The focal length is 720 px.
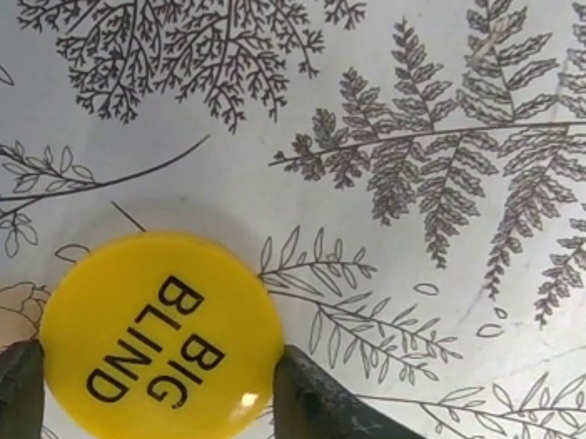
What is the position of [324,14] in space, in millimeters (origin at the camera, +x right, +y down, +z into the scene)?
(5, -36, 133)

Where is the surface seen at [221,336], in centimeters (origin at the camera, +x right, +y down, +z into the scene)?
(-1.5, 2.3, 14.3)

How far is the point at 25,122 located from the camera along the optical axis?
0.430 feet

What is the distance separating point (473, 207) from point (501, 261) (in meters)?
0.01

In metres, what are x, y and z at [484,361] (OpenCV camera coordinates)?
(0.039, 0.030, 0.158)

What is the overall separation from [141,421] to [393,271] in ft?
0.20

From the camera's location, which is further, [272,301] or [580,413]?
[580,413]

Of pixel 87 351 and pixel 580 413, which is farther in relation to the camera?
pixel 580 413

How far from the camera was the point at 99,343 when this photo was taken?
0.14 metres

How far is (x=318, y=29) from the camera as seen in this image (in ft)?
0.44

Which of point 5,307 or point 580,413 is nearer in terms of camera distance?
point 5,307

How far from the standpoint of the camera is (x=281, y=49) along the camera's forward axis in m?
0.13

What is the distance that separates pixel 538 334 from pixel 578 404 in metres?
0.02

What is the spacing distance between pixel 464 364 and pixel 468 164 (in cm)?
4.3

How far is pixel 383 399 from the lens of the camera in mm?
158

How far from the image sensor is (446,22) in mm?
136

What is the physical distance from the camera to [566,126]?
0.14 m

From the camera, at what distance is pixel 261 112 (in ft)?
0.45

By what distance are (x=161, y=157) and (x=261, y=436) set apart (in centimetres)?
6.6

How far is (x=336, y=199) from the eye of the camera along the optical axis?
0.14 m

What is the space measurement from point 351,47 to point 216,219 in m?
0.04
